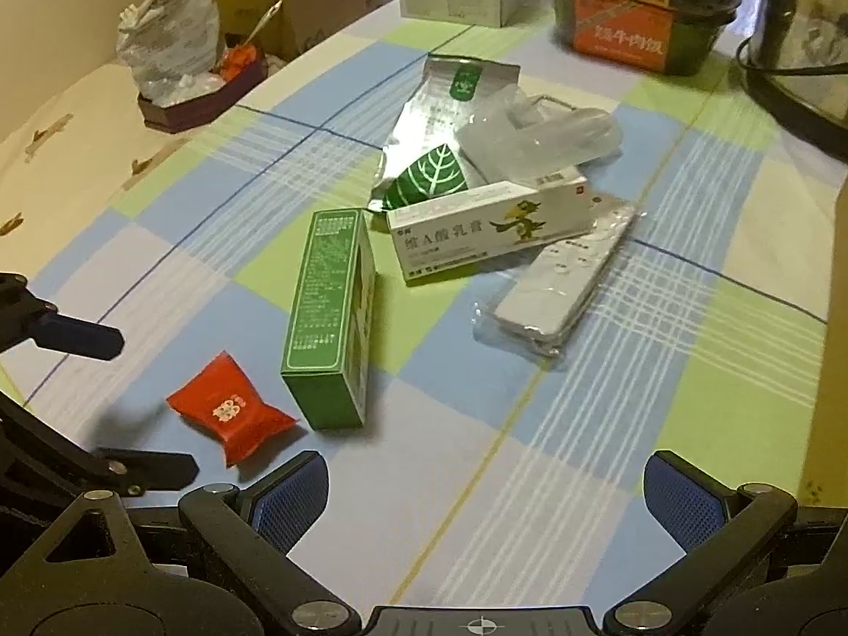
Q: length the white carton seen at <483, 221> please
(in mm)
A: 132 mm.
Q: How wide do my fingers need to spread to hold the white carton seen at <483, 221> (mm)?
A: 44 mm.
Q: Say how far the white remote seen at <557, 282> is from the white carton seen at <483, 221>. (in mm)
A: 58 mm.
